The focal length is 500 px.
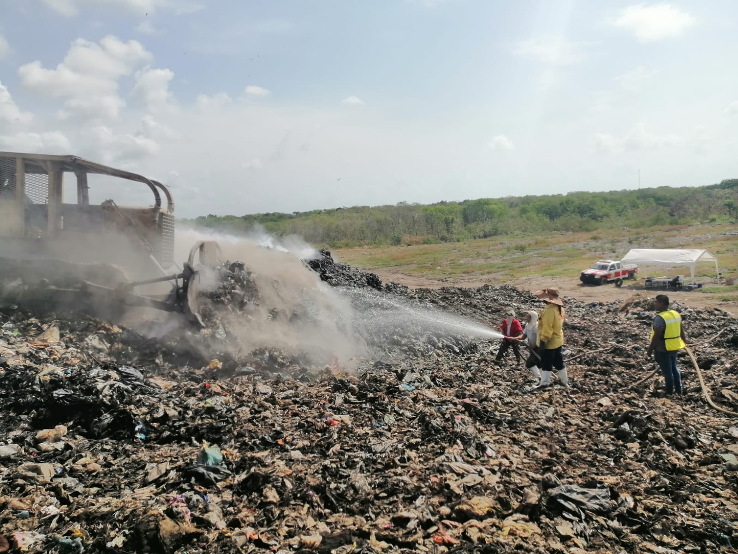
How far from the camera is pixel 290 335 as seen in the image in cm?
996

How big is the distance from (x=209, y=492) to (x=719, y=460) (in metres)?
4.82

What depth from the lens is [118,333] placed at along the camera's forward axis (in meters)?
7.86

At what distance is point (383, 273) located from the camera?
36344 millimetres

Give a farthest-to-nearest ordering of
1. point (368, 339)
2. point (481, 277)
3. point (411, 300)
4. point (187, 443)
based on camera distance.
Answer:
point (481, 277), point (411, 300), point (368, 339), point (187, 443)

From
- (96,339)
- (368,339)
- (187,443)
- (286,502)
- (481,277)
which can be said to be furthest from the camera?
(481,277)

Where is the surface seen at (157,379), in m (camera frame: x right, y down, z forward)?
(-2.95, 1.43, 6.96)

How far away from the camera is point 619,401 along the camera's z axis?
7191 mm

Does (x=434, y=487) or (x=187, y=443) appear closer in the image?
(x=434, y=487)

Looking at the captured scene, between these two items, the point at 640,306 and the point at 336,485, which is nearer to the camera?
the point at 336,485

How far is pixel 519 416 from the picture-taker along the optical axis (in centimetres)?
630

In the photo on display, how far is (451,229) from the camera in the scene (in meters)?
62.0

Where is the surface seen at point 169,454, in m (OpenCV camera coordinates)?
(-1.89, 1.68, 4.74)

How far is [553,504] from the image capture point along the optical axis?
3.98 meters

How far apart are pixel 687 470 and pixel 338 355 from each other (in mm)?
6042

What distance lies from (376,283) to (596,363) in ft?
30.0

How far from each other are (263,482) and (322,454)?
801 millimetres

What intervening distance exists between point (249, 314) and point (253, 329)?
0.39 metres

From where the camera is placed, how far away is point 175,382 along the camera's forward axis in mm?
7039

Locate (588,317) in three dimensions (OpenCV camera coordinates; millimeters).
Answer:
(7469, 1390, 17000)

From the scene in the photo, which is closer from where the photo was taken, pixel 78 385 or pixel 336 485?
pixel 336 485

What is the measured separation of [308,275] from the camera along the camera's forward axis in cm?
1284

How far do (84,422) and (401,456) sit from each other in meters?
3.33
